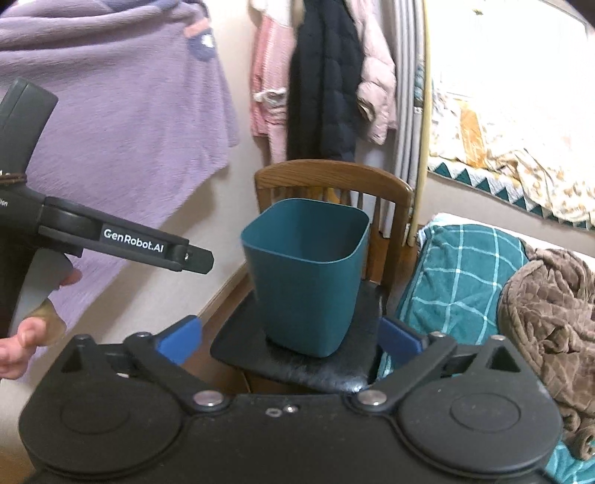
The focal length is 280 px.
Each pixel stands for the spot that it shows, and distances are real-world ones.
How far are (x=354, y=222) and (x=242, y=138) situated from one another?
2.887 feet

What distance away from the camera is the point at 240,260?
4.864ft

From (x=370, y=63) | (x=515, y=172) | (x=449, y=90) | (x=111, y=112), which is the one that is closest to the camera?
(x=111, y=112)

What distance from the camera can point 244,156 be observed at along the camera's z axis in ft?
4.196

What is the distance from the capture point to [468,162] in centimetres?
133.6

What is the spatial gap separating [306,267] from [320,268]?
0.023 metres

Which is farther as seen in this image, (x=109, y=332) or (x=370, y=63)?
(x=370, y=63)

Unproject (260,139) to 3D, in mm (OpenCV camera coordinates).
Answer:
(-172, -597, 1365)

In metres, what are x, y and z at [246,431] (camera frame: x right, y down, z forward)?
(-0.009, 0.035, 0.046)

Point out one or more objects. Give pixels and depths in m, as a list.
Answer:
- teal trash bin (307, 276): 0.449 m

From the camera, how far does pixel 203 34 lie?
0.644 metres

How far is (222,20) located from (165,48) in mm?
471

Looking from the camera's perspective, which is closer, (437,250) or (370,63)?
(437,250)

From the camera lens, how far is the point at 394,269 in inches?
30.43

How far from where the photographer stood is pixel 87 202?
50.3 cm

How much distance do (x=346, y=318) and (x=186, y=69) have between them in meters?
0.830

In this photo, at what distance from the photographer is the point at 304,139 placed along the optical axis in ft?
3.634

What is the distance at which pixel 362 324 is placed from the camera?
2.229ft
